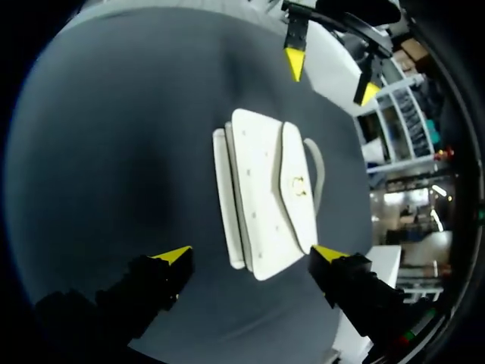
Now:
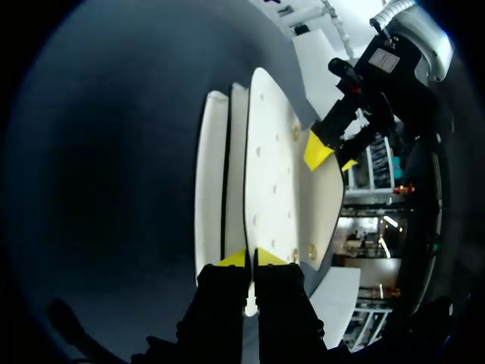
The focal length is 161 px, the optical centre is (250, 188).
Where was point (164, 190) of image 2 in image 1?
[205, 202]
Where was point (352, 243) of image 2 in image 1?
[405, 219]
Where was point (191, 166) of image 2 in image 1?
[219, 184]
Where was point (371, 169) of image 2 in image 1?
[409, 138]
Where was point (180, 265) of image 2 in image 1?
[221, 246]
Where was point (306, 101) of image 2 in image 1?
[314, 93]
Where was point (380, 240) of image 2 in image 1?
[432, 213]
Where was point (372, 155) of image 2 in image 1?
[406, 123]
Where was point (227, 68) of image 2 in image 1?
[228, 102]
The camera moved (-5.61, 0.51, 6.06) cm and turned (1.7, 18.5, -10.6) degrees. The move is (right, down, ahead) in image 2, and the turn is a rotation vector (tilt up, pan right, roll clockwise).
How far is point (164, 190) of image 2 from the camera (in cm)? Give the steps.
Match in image 1: (205, 202)
Lens distortion: too large to triangulate
Depth ≈ 10.9 cm
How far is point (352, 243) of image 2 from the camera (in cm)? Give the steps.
Match in image 1: (405, 219)
Lens distortion: too large to triangulate
Depth ≈ 304.5 cm
